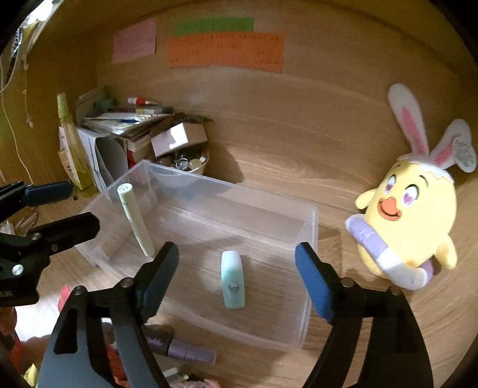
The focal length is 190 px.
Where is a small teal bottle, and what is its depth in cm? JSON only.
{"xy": [233, 279], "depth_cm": 19.1}
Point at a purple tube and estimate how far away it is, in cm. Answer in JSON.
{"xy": [185, 352], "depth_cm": 12.1}
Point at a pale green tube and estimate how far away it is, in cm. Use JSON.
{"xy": [134, 219], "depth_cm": 17.1}
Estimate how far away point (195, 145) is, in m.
0.322
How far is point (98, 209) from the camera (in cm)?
18.7
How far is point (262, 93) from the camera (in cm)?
25.2
